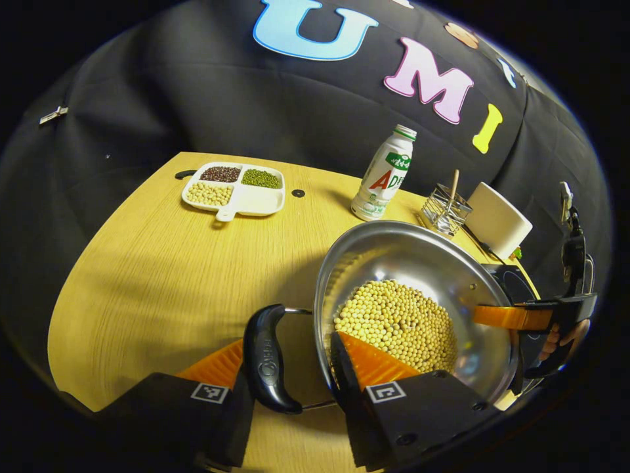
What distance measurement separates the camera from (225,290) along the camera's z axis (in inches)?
7.37

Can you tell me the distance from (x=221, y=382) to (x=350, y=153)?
65.2cm

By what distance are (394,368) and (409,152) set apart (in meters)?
0.34

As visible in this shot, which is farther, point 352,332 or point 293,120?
point 293,120

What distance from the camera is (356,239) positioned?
0.21m

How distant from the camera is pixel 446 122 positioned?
542mm

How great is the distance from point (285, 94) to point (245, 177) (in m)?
0.30

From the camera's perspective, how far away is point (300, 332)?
6.99 inches

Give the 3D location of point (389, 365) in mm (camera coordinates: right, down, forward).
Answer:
(44, 80, 90)

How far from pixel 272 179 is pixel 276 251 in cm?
18.3

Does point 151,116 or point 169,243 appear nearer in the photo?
point 169,243

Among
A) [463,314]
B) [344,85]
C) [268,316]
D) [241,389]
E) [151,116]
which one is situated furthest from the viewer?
[344,85]

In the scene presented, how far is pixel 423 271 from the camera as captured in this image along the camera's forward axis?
0.26 meters

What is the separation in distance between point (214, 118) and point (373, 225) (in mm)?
463

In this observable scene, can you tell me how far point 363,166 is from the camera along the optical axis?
2.086 feet

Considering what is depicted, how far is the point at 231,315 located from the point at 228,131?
1.569 ft

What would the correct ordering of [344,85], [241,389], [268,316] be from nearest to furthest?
1. [241,389]
2. [268,316]
3. [344,85]

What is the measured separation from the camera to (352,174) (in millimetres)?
646

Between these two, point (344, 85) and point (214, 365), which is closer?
point (214, 365)

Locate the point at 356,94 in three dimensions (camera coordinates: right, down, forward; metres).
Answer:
(0.125, -0.443, 0.448)

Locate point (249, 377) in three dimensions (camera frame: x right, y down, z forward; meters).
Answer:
(-0.031, 0.081, 0.079)

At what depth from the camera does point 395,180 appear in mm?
324

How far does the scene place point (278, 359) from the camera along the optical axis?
9.3 cm
